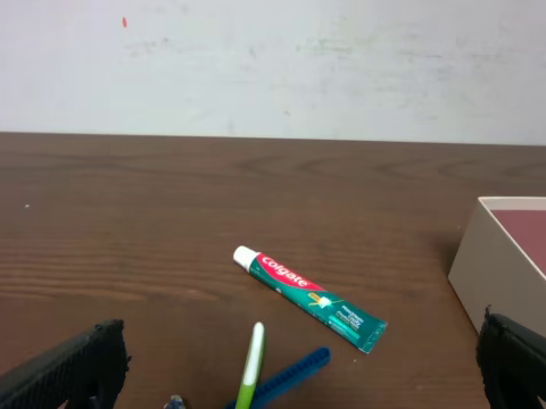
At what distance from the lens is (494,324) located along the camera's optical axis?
0.270 feet

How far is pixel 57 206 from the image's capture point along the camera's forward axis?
17.09 inches

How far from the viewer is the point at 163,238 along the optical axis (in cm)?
38.9

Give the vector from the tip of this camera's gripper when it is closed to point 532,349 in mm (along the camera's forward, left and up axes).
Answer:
(-26, -46, 5)

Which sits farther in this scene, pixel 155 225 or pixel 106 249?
pixel 155 225

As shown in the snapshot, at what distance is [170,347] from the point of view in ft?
0.912

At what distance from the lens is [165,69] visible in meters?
0.550

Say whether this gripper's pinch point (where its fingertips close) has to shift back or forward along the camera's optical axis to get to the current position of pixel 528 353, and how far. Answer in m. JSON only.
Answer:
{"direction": "back", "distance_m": 0.026}

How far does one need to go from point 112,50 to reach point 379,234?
0.449m

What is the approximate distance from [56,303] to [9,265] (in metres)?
0.078

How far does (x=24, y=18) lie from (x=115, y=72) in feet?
0.409

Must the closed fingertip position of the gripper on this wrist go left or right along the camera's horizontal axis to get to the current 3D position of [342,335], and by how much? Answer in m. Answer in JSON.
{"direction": "right", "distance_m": 0.049}

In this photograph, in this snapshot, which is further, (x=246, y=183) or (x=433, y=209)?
(x=246, y=183)

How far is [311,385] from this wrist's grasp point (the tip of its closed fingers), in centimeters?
18.2

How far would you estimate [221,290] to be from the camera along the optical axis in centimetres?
32.7

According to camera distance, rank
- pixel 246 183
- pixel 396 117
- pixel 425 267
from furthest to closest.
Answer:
pixel 396 117, pixel 246 183, pixel 425 267

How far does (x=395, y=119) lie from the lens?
0.590 m

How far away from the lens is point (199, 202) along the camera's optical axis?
0.444m

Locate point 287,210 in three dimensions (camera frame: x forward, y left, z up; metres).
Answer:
(0.432, -0.017, -0.007)

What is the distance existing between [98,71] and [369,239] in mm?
456

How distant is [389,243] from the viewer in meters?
0.383

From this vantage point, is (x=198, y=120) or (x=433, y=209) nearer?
(x=433, y=209)

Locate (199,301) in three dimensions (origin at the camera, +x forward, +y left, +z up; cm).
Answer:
(31.6, 6.1, -8.2)

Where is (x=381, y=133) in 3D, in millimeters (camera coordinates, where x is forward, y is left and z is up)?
(603, -180, 118)

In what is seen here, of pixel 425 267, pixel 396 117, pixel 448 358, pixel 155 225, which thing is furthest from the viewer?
pixel 396 117

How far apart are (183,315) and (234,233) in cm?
11.4

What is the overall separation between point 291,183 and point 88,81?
34.3cm
